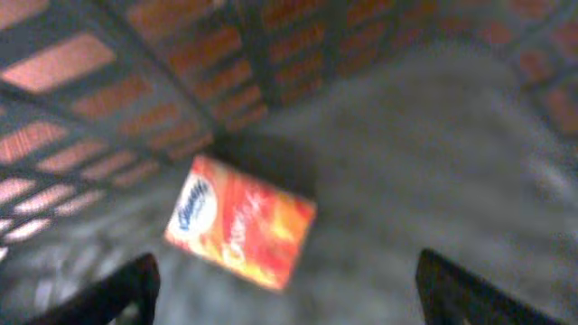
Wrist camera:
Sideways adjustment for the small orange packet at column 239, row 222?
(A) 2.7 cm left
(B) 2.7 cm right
A
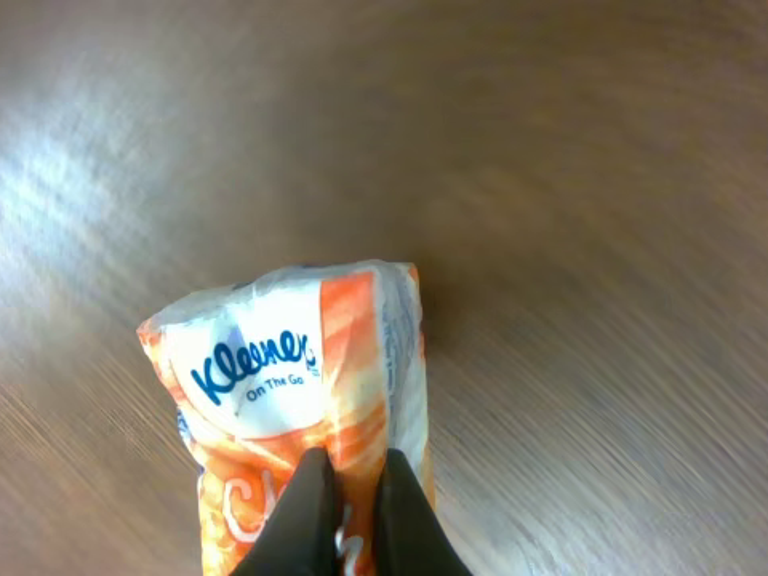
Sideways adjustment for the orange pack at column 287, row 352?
1.1 cm left
